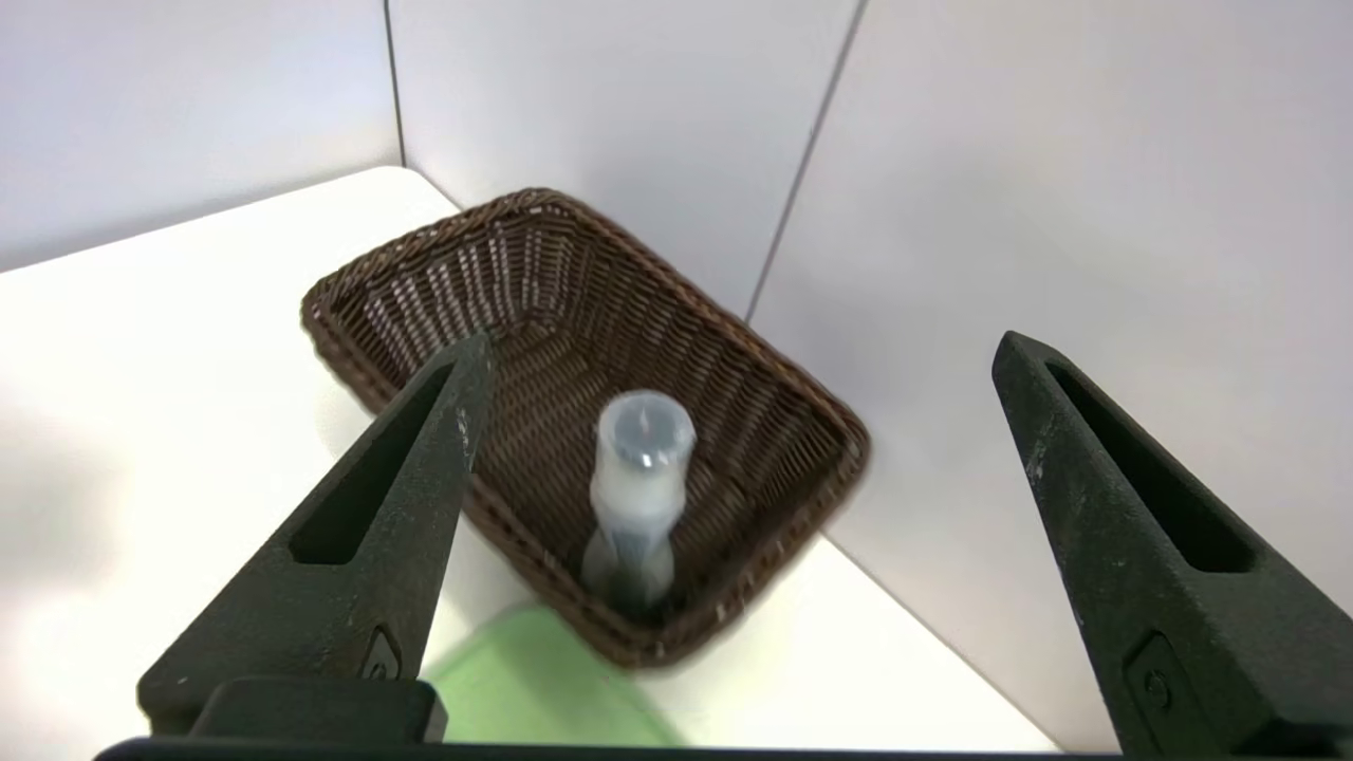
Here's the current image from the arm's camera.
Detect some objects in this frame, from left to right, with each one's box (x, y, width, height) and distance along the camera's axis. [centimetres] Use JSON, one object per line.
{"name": "brown wicker basket", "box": [302, 189, 567, 479], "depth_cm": 50.6}
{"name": "green cloth", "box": [421, 607, 261, 139], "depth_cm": 36.6}
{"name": "white plastic bottle", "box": [582, 391, 114, 223], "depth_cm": 28.1}

